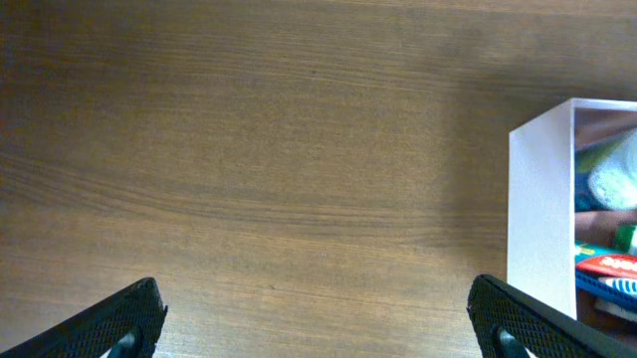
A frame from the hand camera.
Input: Would the hand remain short of the Colgate toothpaste tube at pixel 600,260 following a 10 inches forward move along its axis?
[A] No
[B] Yes
Output: A
Input: Could you tell me how far to the left or right the Colgate toothpaste tube at pixel 600,260 is from the fingers?
[A] right by 10.1 inches
[B] left by 10.1 inches
Output: A
